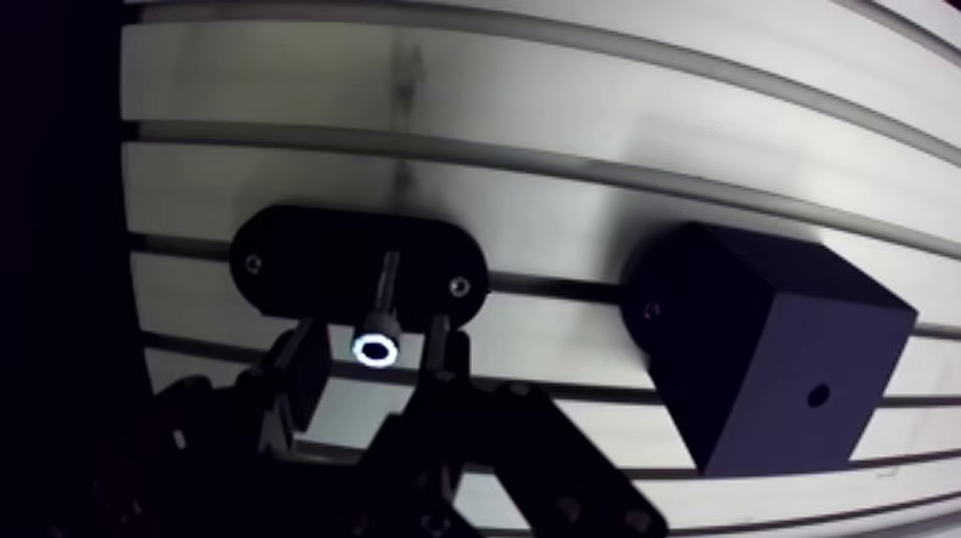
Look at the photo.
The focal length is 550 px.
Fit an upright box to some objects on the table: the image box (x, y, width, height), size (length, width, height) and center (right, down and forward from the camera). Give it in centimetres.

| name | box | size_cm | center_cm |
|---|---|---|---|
| black block | [621, 225, 296, 251] | [9.5, 7.5, 7.1] | [10.8, 2.8, 19.5] |

